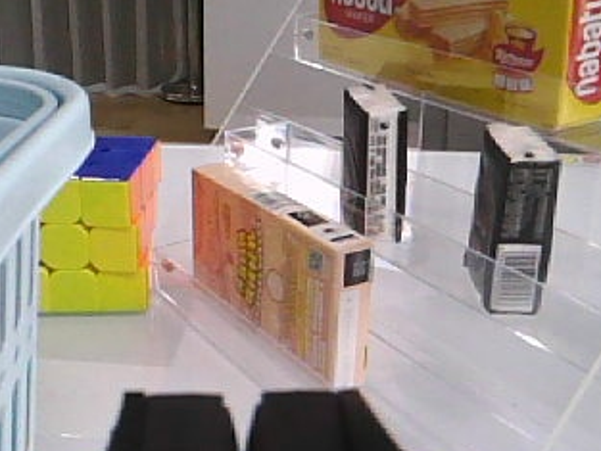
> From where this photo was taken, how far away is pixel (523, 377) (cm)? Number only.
53.8
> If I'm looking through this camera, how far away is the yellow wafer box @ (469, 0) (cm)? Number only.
48.8
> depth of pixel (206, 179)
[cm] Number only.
57.3
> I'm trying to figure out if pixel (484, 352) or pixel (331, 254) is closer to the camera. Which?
pixel (331, 254)
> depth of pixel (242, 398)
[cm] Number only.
50.5
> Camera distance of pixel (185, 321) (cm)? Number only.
58.0
